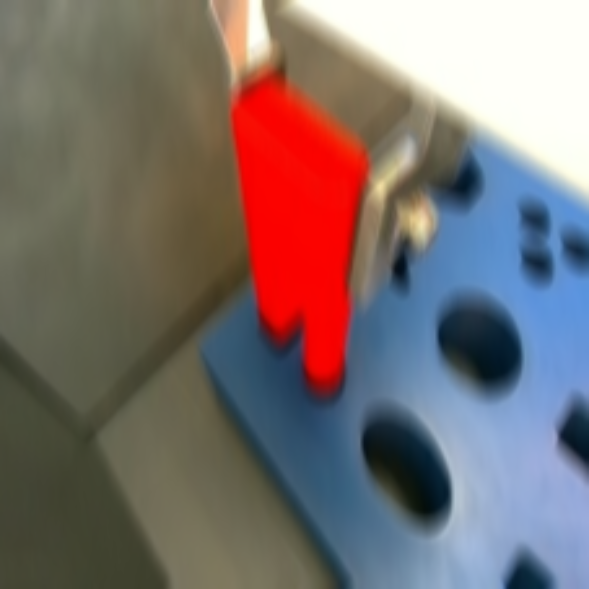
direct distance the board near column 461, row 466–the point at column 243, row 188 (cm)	13.4
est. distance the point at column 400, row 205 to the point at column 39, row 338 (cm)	21.8
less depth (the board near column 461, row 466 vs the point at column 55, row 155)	board near column 461, row 466
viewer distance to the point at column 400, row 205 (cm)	10.9
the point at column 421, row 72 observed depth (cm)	7.6
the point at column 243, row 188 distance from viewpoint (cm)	14.7
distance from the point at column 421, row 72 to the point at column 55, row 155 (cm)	22.6
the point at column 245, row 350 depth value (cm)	20.3
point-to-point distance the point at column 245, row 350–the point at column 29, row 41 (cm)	18.6
